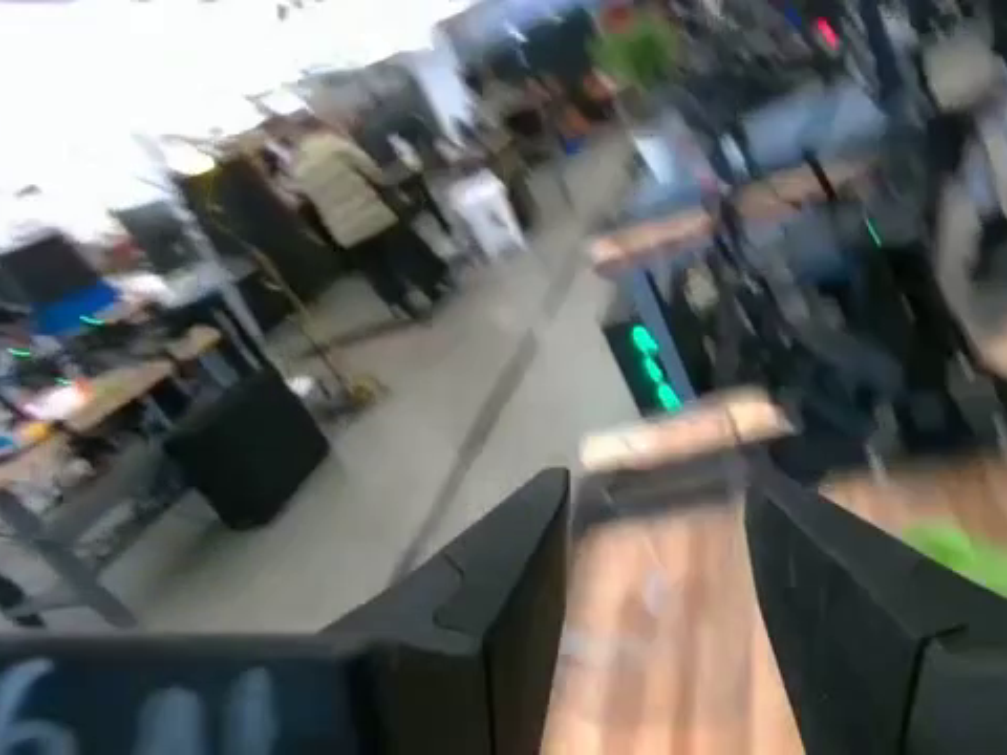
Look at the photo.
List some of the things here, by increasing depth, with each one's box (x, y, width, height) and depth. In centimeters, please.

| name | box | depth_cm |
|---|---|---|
| office chair | [164, 369, 165, 162] | 339.9 |
| computer monitor | [113, 201, 82, 74] | 417.8 |
| white stool | [449, 170, 78, 90] | 540.2 |

